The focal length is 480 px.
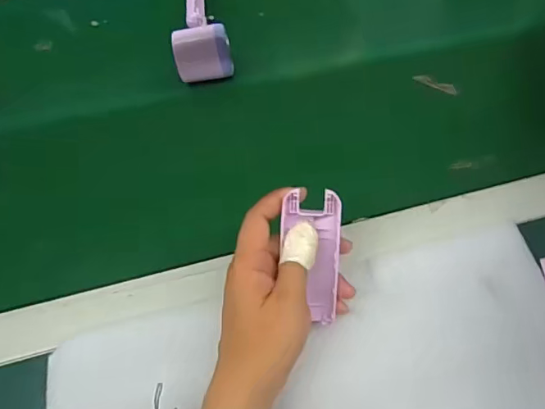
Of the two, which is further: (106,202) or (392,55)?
(392,55)

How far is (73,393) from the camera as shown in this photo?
386 mm

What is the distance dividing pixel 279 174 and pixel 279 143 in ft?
0.156

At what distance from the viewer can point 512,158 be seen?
64.9cm

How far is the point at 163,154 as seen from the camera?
2.081 feet

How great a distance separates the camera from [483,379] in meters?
0.359

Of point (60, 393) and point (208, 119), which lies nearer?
point (60, 393)

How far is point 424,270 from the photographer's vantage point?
0.401 metres

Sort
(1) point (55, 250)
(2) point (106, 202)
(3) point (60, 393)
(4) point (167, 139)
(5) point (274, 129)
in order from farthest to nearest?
(5) point (274, 129) → (4) point (167, 139) → (2) point (106, 202) → (1) point (55, 250) → (3) point (60, 393)

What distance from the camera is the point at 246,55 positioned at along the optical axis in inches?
26.51

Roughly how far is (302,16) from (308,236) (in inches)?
17.45

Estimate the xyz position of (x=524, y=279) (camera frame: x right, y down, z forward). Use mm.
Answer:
(211, 63, 385)

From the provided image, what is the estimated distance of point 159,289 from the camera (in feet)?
1.436

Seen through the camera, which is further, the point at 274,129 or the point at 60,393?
the point at 274,129

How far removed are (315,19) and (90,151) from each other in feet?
1.177

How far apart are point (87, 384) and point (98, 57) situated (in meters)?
0.366

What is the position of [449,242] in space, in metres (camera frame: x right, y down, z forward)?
(0.156, 0.033, 0.408)

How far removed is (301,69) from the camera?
69.6 cm

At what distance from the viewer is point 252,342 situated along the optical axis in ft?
1.054

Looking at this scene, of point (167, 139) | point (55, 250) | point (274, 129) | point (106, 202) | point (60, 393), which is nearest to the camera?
point (60, 393)

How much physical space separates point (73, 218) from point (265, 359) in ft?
1.028

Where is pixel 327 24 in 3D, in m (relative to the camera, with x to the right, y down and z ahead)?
(0.081, -0.268, 0.684)

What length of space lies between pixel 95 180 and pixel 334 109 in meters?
0.343
